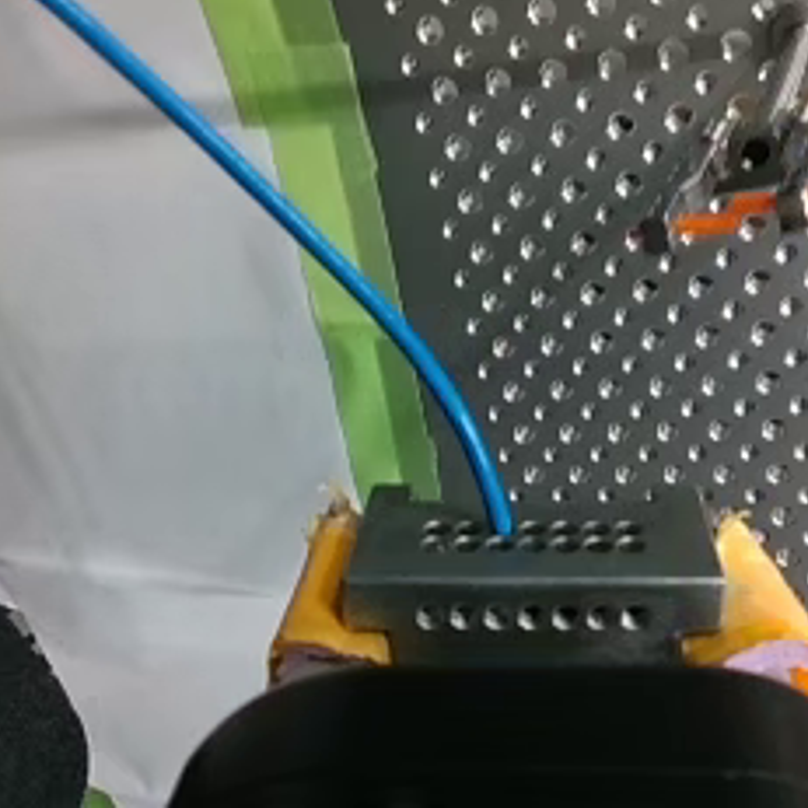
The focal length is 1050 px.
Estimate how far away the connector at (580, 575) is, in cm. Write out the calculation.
Real size ≈ 4.0 cm
Edge pixels: (344, 575), (722, 575)
Size in pixels = 722 - 344 = 378 px
Distance from the camera = focal length · real size / size in pixels = 1050 · 4.0 / 378 = 11.1 cm
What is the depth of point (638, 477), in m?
0.422
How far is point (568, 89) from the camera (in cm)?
35.0
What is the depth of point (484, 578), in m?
0.111
